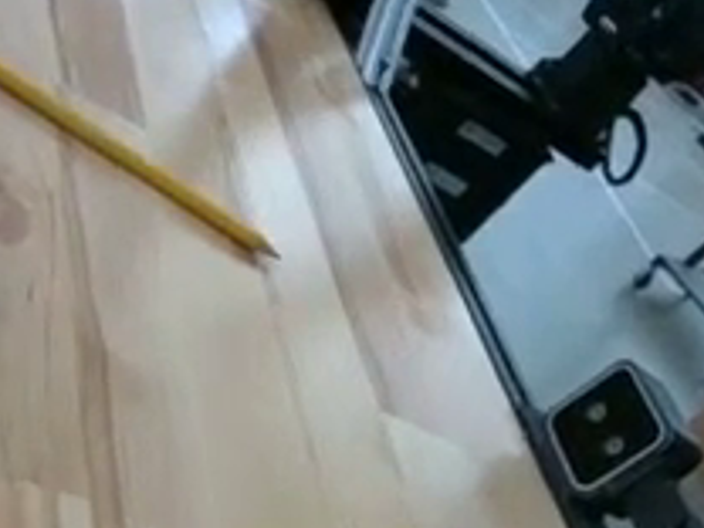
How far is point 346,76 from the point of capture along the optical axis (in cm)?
71.2

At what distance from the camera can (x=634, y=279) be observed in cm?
391.5

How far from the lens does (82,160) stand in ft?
1.345

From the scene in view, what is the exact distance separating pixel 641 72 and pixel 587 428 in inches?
20.04

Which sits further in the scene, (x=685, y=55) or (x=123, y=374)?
(x=685, y=55)

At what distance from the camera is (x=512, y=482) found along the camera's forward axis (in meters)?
0.454

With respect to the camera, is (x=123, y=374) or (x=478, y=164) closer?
(x=123, y=374)

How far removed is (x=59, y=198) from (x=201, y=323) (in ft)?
0.216

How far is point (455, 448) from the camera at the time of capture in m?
0.442

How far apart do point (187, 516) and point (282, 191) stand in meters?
0.236

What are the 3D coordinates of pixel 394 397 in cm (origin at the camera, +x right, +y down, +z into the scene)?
(1.6, 5.4, 44.0)

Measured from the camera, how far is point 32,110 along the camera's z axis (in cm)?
41.2

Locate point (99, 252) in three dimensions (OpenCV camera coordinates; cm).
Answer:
(-8.7, -0.4, 37.1)

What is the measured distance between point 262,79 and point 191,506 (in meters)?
0.344

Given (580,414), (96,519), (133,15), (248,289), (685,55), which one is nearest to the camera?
(96,519)

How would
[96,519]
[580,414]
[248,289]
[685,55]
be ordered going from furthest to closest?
[685,55]
[580,414]
[248,289]
[96,519]

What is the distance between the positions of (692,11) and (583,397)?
1.620 feet

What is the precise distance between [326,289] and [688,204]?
3940 mm

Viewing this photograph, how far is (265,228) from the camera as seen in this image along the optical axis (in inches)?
18.64

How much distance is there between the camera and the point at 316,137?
596 mm

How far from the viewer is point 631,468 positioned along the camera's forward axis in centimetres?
45.0

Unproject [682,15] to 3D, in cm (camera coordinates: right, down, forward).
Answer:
(24.1, -18.1, 88.4)

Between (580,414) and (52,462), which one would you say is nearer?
(52,462)
